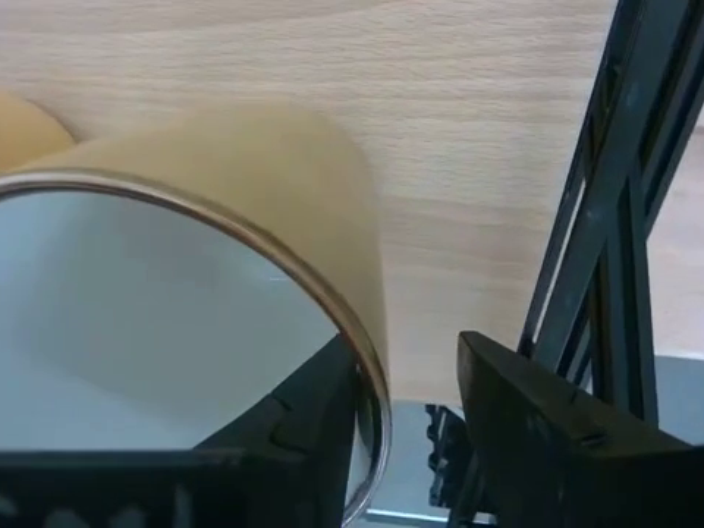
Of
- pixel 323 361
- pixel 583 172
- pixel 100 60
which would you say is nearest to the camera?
pixel 323 361

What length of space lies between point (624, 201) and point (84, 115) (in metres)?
0.256

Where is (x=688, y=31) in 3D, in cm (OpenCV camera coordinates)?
(20.0, -13.8, 27.6)

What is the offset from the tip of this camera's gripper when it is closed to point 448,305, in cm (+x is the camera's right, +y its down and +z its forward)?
(3.1, 0.0, 10.7)

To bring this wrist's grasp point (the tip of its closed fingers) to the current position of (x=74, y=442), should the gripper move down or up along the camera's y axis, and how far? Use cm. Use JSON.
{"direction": "down", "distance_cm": 2.8}

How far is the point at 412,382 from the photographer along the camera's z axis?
0.242 meters

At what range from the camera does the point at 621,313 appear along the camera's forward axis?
0.729 feet

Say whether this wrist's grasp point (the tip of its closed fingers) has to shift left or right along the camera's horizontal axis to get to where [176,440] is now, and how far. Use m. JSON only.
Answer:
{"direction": "left", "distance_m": 0.061}

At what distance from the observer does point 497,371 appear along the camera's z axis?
0.082m

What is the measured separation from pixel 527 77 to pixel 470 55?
0.071ft

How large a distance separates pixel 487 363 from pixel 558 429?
2.4cm

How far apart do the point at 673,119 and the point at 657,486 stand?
322 millimetres

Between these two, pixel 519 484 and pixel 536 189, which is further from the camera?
pixel 536 189

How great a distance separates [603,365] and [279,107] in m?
0.185

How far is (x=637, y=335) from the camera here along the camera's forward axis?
0.719ft

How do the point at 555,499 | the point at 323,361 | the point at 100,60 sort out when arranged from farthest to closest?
the point at 100,60
the point at 323,361
the point at 555,499

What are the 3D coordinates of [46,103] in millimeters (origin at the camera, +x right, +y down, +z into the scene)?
(-123, -64, 191)

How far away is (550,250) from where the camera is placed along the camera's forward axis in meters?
0.195

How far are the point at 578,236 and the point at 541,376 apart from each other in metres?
0.093

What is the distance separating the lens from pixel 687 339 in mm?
385

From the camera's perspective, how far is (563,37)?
0.158m

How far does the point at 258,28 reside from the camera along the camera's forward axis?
0.553 feet

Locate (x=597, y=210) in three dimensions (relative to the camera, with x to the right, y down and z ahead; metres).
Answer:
(0.079, -0.017, 0.151)

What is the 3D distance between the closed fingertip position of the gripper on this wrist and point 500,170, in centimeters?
10.3

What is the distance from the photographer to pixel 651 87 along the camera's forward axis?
13.3 centimetres

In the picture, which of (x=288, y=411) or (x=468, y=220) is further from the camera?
(x=468, y=220)
